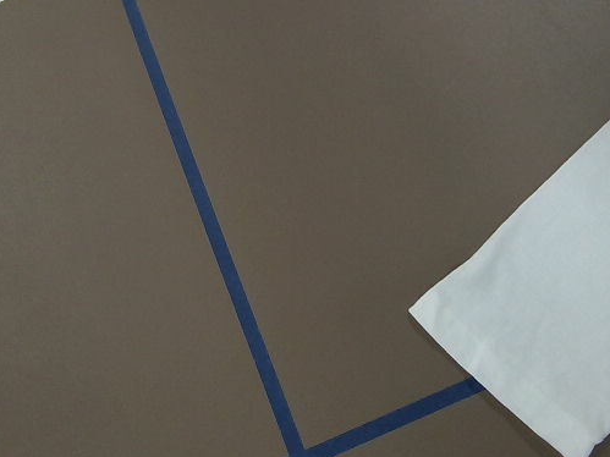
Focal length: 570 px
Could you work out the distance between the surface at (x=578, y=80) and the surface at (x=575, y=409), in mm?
About 220 millimetres, straight-line.
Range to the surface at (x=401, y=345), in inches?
The surface at (x=401, y=345) sits about 14.0 inches away.
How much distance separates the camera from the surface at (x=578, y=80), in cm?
The depth is 38.7 centimetres.
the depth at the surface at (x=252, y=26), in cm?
42.4 centimetres or so.
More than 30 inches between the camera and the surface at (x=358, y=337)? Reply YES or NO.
NO
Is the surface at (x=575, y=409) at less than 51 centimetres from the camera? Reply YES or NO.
YES
